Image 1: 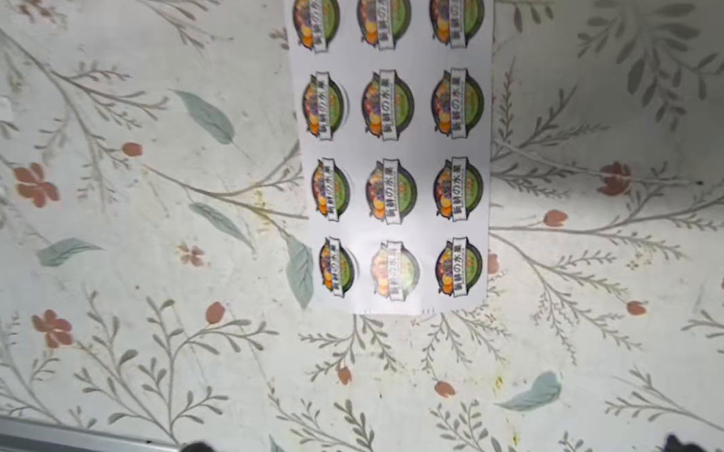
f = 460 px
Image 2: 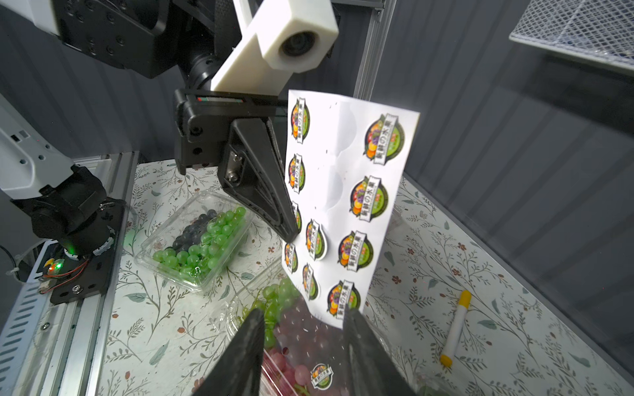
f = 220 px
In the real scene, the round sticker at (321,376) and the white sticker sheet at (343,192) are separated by 216 millimetres, point to point.
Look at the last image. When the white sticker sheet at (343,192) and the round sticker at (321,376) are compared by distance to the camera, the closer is the white sticker sheet.
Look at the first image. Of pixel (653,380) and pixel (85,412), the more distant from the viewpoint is pixel (85,412).
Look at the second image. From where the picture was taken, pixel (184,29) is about 199 millimetres away.
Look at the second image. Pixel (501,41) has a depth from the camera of 438 millimetres.
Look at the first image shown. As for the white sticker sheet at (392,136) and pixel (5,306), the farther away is pixel (5,306).
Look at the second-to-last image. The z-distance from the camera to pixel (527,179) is 162 millimetres.
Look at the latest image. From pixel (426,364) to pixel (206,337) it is 330 millimetres.
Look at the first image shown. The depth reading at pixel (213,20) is 178 millimetres.
